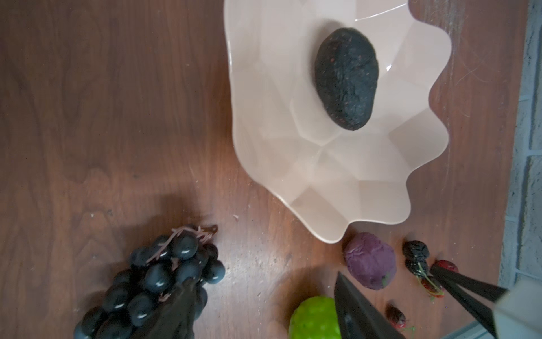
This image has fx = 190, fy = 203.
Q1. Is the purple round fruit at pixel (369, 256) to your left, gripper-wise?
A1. no

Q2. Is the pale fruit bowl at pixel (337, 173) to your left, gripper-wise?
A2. no

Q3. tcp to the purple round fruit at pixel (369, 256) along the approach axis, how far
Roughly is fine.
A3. 10 cm forward.

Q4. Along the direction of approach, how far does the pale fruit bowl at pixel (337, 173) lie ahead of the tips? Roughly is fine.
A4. It's 13 cm.

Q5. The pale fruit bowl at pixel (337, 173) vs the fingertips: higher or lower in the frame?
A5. In the frame, the pale fruit bowl at pixel (337, 173) appears higher than the fingertips.

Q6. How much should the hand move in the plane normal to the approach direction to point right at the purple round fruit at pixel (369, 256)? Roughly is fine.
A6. Move 13 cm right and 10 cm down.

